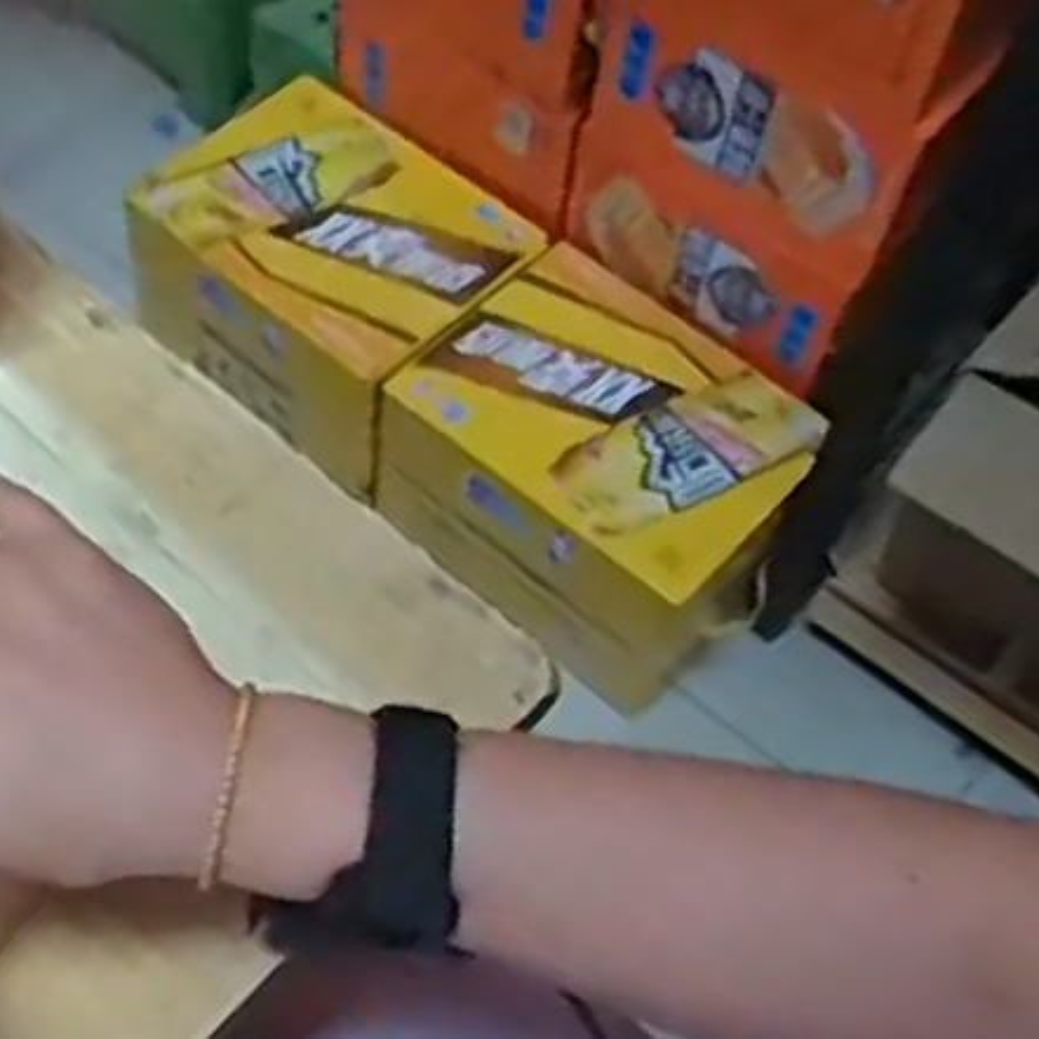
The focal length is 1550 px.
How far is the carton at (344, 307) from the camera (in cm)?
127.1
